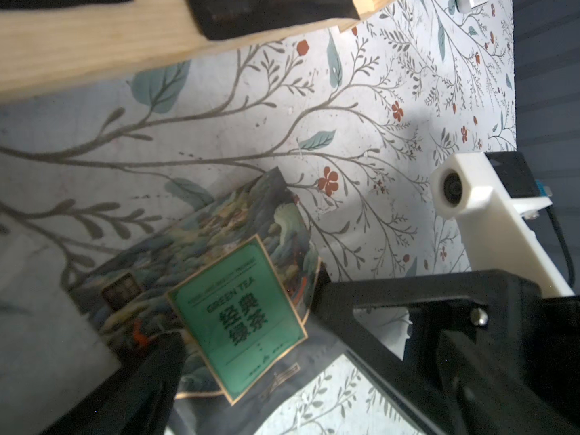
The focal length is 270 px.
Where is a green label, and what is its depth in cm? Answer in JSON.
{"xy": [233, 304], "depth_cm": 10.8}
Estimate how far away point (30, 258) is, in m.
0.08
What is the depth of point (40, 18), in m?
0.06
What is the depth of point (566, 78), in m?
0.43
